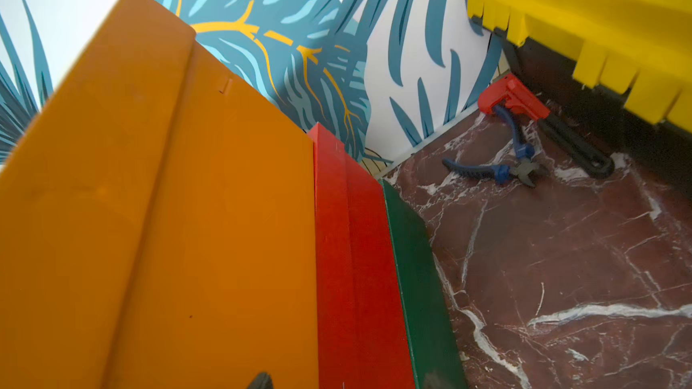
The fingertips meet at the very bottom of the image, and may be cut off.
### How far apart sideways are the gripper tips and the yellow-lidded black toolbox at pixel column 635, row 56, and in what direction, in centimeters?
right by 18.8

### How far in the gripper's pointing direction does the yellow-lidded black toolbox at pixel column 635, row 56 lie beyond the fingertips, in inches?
5.7

